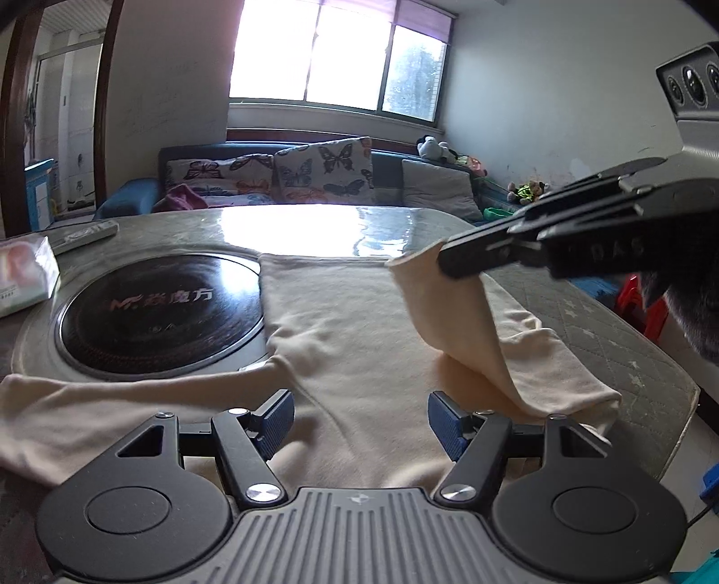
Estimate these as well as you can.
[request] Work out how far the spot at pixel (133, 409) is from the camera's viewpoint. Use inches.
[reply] 6.6
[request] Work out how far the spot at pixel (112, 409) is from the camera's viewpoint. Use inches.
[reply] 6.3
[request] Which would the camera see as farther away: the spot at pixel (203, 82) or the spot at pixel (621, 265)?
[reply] spot at pixel (203, 82)
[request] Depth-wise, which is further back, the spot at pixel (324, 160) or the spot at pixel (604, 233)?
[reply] spot at pixel (324, 160)
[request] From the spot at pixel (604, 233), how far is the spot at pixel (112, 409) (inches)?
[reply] 10.5
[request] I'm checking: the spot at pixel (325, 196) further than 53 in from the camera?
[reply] yes
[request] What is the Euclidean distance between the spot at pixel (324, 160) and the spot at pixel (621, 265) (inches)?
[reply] 76.4
